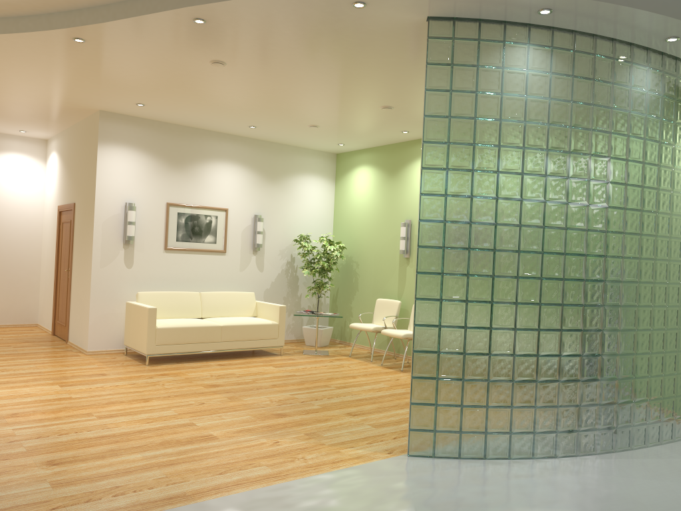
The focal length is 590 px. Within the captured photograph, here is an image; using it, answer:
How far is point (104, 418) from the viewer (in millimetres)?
5115

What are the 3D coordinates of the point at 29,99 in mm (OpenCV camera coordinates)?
(-4044, -2029, 7671)

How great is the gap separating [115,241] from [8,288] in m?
3.41

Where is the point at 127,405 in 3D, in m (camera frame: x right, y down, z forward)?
(-2.01, 1.41, 5.56)

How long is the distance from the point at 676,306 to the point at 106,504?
4757 millimetres

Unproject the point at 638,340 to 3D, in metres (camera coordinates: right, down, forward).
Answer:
(2.49, 0.71, 4.92)

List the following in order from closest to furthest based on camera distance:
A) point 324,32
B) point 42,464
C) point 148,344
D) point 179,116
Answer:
point 42,464 < point 324,32 < point 148,344 < point 179,116

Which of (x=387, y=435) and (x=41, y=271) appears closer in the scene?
(x=387, y=435)

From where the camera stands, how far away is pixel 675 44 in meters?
4.79

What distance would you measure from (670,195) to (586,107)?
119 cm

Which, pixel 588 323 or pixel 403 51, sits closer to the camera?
pixel 588 323

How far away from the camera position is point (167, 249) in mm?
8680

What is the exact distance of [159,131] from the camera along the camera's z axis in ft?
28.2

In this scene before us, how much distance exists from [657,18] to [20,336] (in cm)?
945

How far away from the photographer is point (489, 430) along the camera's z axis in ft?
14.8

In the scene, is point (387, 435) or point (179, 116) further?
point (179, 116)

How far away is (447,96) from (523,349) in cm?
203

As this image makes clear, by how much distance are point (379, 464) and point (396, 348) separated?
16.1 feet

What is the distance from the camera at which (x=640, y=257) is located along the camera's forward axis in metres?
4.92

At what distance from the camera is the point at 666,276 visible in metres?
5.10

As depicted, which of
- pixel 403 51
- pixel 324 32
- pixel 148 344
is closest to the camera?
pixel 324 32

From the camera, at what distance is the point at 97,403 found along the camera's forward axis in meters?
5.58

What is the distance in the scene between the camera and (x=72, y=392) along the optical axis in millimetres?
5963
